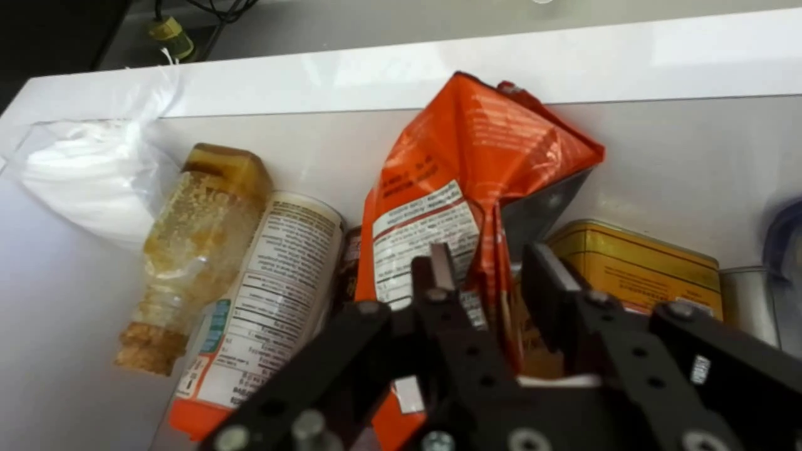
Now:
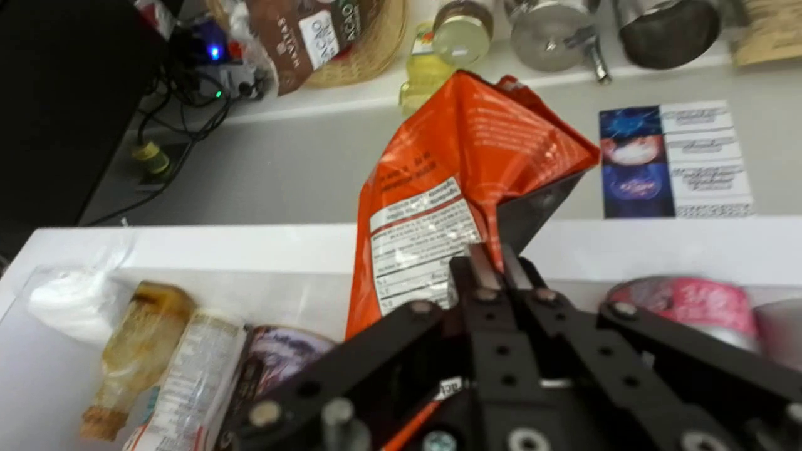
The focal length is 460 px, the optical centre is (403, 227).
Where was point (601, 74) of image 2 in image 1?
out of view
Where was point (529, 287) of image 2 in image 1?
on the gripper
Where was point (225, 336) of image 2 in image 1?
[319, 234]
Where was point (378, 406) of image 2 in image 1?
on the gripper
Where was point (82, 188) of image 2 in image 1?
[94, 32]
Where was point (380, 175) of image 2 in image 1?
moved
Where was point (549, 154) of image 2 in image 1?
moved
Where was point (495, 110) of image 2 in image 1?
moved
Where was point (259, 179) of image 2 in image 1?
hidden
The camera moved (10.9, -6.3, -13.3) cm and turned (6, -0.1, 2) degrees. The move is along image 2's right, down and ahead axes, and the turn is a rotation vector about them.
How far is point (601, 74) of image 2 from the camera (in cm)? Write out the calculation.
In image 1: out of view, so can't triangulate
Estimated depth ≈ 58.1 cm
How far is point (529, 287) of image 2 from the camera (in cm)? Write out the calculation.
In image 1: it moves with the camera, so can't triangulate
Estimated depth ≈ 13.9 cm
